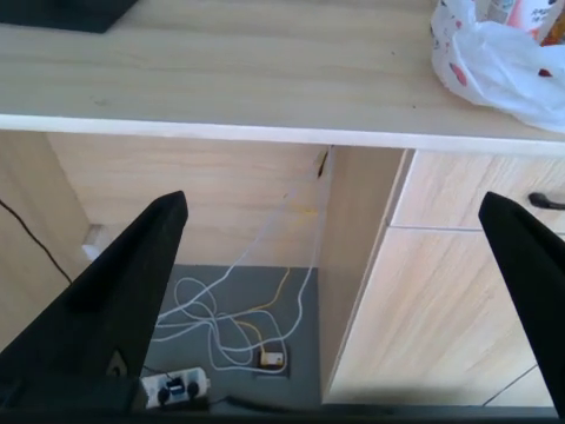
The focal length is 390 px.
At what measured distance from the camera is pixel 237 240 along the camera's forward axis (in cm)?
125.7

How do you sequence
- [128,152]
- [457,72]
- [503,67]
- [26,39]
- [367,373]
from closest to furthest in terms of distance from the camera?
[503,67] → [457,72] → [26,39] → [367,373] → [128,152]

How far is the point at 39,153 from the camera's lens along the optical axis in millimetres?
945

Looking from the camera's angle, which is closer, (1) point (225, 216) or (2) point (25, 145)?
(2) point (25, 145)

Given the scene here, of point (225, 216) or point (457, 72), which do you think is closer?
point (457, 72)

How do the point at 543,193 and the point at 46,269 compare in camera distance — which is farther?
the point at 46,269

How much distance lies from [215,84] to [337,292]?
1.893 ft

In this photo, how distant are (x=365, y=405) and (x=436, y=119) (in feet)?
2.922

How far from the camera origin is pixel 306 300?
4.187ft

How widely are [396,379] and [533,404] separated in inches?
18.49

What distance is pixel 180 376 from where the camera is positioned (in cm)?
113.5

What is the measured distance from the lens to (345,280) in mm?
774

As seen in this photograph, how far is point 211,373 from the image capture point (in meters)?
1.164

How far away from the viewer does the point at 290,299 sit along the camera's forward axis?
1.281 metres

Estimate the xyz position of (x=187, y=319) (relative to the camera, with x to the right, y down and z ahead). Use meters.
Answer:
(-0.301, 0.350, 1.267)

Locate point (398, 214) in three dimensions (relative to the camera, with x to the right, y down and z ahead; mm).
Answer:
(151, 5, 491)

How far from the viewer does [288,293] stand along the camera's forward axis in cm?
129.6

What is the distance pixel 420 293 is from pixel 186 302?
0.880 metres

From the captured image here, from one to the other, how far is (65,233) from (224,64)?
2.740 feet

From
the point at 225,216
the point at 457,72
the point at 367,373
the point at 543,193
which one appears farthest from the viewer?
the point at 225,216

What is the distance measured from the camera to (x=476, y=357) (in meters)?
0.814

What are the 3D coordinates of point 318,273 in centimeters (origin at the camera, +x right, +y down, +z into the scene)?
(12.8, 21.6, 132.7)

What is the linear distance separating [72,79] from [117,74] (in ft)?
0.154
